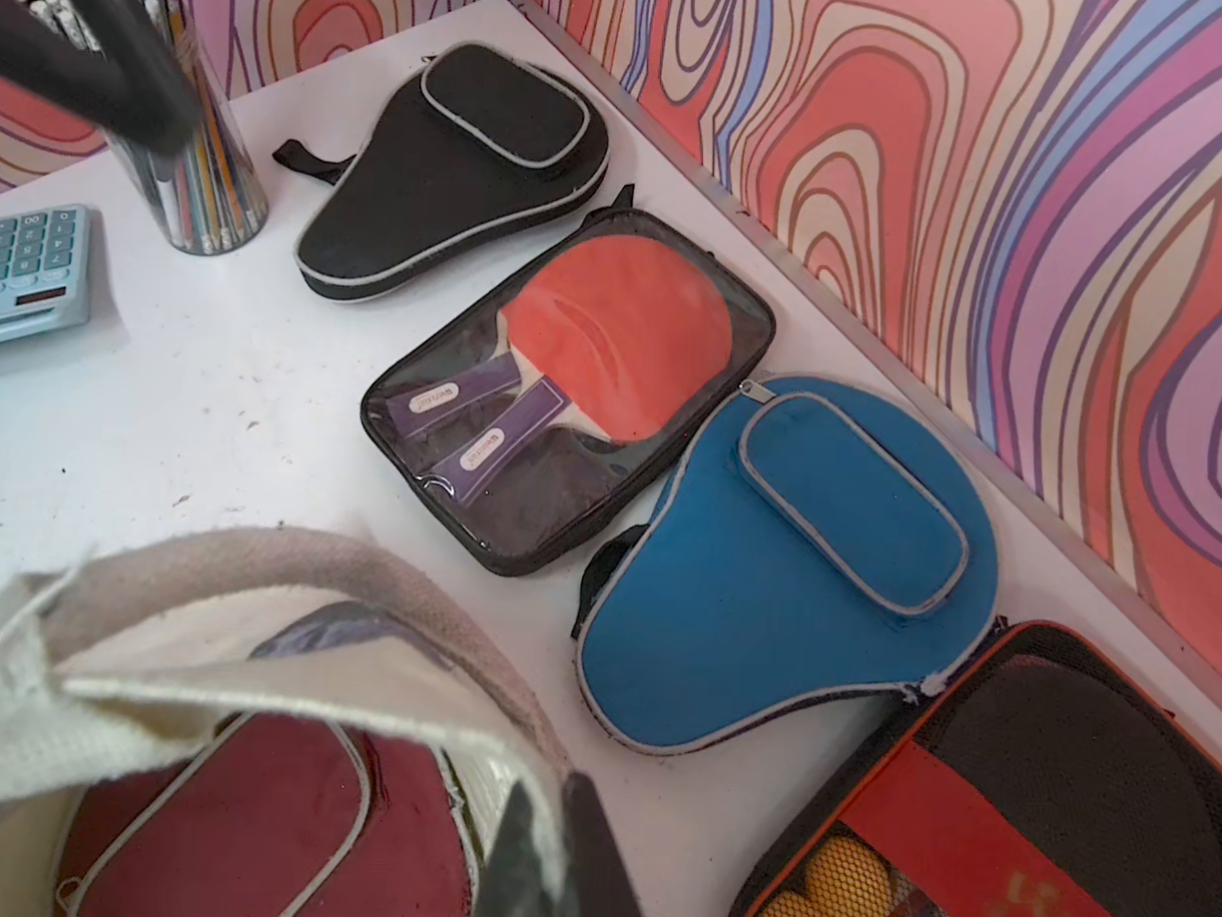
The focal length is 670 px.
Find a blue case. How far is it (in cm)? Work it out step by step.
Pixel: (803, 584)
Edge pixels: (599, 595), (983, 505)
Size in the image = √((983 - 599)² + (595 - 505)²) = 394 px
True size ≈ 25.7 cm
Distance = focal length × true size / size in the image = 670 × 25.7 / 394 = 43.7 cm
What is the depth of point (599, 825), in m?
0.083
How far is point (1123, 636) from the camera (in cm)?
43.7
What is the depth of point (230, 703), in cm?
9.4
